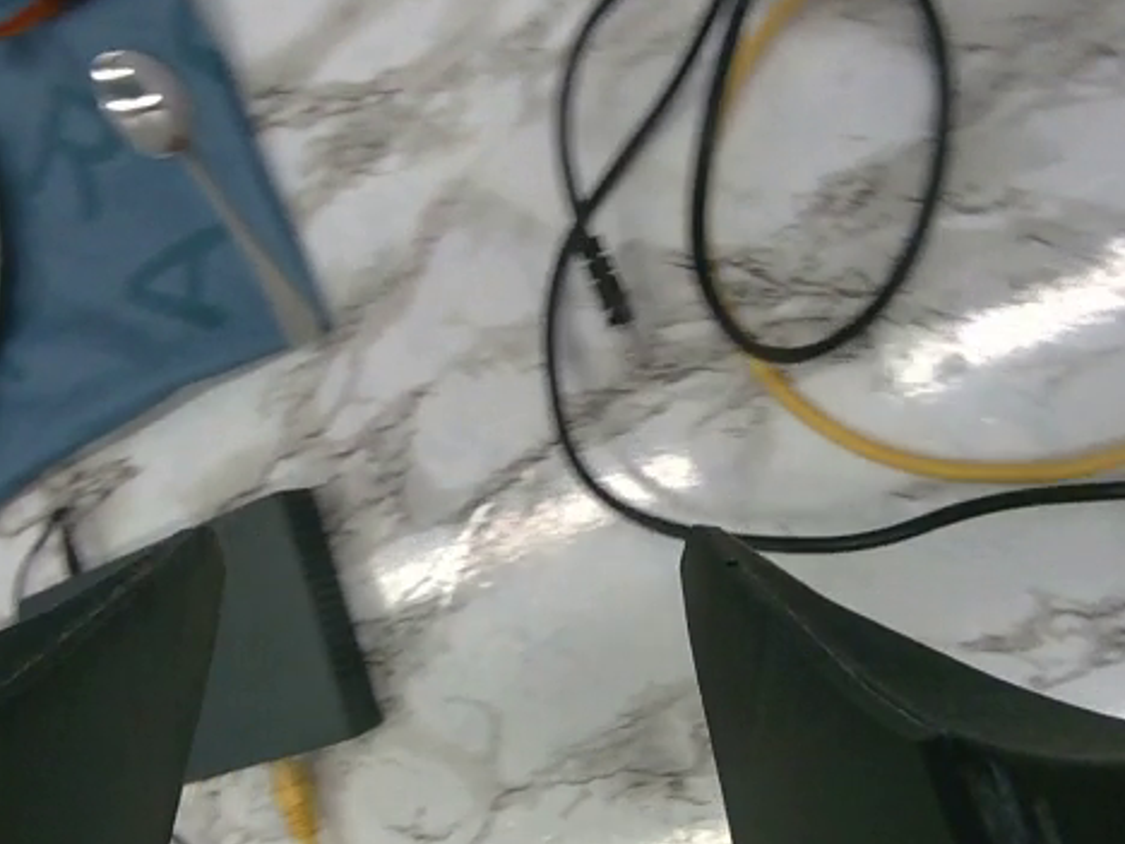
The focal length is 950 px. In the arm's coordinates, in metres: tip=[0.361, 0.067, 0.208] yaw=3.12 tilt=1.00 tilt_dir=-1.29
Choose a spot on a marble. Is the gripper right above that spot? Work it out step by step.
Marble: pixel (525, 828)
Where the gripper would land: (710, 513)
Gap right in the picture ≈ -0.071 m
Gap up in the picture ≈ -0.117 m
Picture right, in the arm's axes = (cos(yaw), sin(yaw)) = (cos(3.12), sin(3.12)) = (-1.000, 0.022)
Picture up, in the arm's axes = (-sin(yaw), cos(yaw)) = (-0.022, -1.000)
Move = gap right × picture right + gap up × picture up = -0.071 × (-1.000, 0.022) + (-0.117) × (-0.022, -1.000) = (0.074, 0.115) m
New position = tip + move = (0.361, 0.067) + (0.074, 0.115) = (0.435, 0.182) m
Length of the move = √(0.074² + 0.115²) = 0.137 m
Lined up (within 0.02 m)? 0.137 ≥ 0.02, so no
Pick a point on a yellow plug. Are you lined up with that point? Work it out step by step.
Yellow plug: pixel (292, 775)
Where the gripper would land: (710, 513)
Gap right in the picture ≈ -0.165 m
Gap up in the picture ≈ -0.104 m
Picture right, in the arm's axes = (cos(yaw), sin(yaw)) = (cos(3.12), sin(3.12)) = (-1.000, 0.022)
Picture up, in the arm's axes = (-sin(yaw), cos(yaw)) = (-0.022, -1.000)
Move = gap right × picture right + gap up × picture up = -0.165 × (-1.000, 0.022) + (-0.104) × (-0.022, -1.000) = (0.167, 0.100) m
New position = tip + move = (0.361, 0.067) + (0.167, 0.100) = (0.528, 0.167) m
Length of the move = √(0.167² + 0.100²) = 0.195 m
Lined up (within 0.02 m)? 0.195 ≥ 0.02, so no
